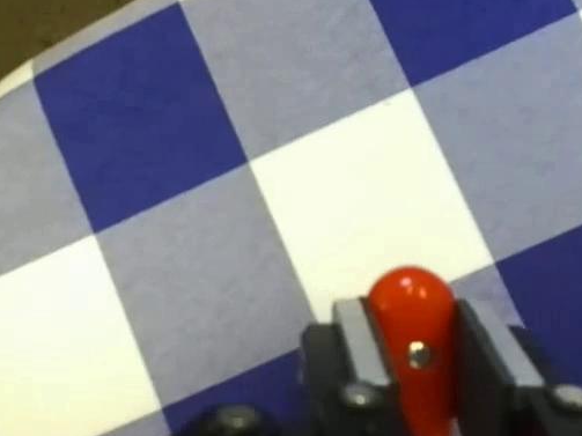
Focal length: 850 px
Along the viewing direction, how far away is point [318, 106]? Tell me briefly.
196 millimetres, roughly.
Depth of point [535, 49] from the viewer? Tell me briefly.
Roughly 193 millimetres from the viewpoint.
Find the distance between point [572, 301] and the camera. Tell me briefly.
Estimated at 183 millimetres.
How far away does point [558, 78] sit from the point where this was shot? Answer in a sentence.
It's about 192 millimetres away.
